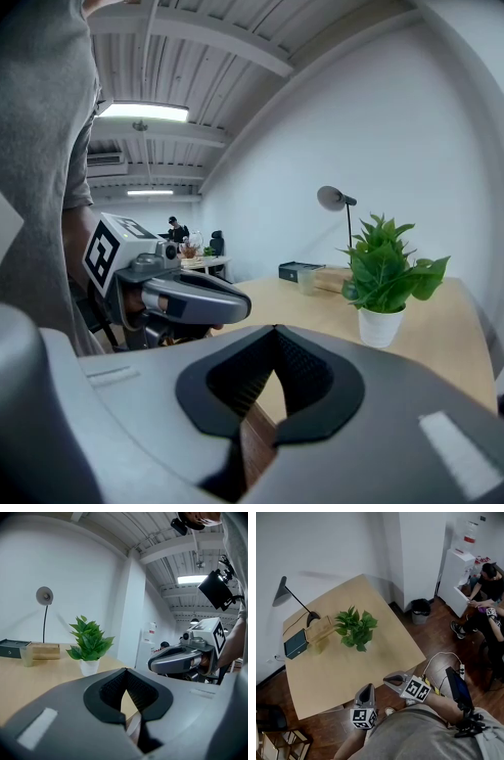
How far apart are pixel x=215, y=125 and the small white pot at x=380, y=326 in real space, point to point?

Around 314.5 cm.

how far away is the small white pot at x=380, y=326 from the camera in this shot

Somewhere near 22.0 cm.

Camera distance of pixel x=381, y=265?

About 22.0 cm from the camera.

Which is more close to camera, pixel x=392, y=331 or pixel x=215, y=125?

Pixel x=392, y=331 is closer to the camera.

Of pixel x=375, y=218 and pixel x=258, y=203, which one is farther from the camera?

It's pixel x=258, y=203.

